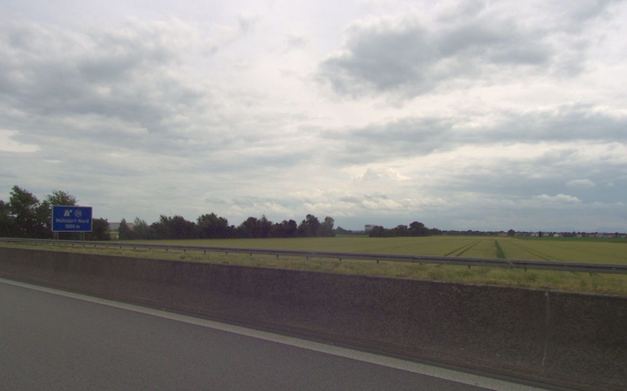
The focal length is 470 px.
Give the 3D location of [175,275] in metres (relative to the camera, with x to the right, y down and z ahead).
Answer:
(-2.51, 1.41, 8.34)

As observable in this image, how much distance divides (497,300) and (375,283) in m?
1.41

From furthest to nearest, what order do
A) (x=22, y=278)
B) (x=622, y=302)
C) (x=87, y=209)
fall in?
(x=87, y=209) → (x=22, y=278) → (x=622, y=302)

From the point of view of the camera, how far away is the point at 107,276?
9.68m

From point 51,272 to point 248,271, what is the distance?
23.0ft

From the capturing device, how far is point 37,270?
38.8 ft

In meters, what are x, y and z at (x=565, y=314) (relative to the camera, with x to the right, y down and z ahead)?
(2.38, 1.10, 4.64)

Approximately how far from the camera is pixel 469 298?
16.8ft

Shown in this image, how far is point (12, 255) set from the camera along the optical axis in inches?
509

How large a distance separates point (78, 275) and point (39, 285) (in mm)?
1664

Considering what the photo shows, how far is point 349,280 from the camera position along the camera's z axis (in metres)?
6.08

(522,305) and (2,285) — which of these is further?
(2,285)

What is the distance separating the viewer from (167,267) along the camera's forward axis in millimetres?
8512

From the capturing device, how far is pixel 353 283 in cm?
606

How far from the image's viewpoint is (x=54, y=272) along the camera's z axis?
1111 centimetres

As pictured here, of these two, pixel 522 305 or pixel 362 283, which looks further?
pixel 362 283

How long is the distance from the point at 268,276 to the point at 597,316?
405cm

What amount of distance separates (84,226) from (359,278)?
46.8 meters

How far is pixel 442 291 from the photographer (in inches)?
212

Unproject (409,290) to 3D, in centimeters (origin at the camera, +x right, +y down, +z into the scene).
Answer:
(111, 108, 558)

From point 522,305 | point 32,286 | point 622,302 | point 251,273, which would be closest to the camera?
point 622,302

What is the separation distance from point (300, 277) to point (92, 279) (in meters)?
5.78

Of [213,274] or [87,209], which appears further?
[87,209]
